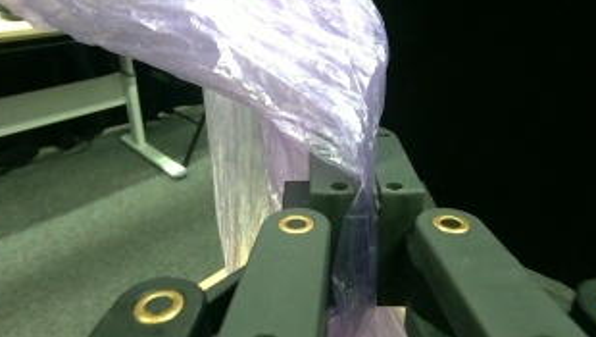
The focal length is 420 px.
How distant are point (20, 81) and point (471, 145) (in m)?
1.763

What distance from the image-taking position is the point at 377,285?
8.8 cm

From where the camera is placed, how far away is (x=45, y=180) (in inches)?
73.52

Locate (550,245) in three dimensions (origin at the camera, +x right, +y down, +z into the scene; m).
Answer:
(0.611, 0.186, 0.979)

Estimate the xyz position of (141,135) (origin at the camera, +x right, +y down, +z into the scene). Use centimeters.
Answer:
(-77.2, -16.3, 209.8)

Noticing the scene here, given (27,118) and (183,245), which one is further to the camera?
(27,118)

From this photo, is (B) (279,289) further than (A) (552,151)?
No

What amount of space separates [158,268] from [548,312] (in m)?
1.513

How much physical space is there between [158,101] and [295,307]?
2440 mm

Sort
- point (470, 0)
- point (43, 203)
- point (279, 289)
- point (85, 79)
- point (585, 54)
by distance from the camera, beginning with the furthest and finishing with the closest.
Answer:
point (85, 79)
point (43, 203)
point (470, 0)
point (585, 54)
point (279, 289)

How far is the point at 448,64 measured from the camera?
98.2 cm

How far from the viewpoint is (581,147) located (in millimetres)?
855

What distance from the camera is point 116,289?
1367mm

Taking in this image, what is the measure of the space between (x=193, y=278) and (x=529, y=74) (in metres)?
1.156

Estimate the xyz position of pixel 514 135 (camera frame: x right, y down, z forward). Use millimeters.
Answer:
(504, -76, 942)

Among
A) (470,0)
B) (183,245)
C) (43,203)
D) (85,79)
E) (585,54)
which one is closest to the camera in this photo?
(585,54)

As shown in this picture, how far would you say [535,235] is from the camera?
3.268 feet

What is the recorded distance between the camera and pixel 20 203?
1.724 m

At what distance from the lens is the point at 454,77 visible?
0.985 meters

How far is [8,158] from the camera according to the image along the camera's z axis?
6.229ft

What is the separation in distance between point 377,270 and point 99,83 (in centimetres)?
208.8

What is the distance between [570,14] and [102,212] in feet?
5.455

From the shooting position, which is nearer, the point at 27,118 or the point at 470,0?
the point at 470,0
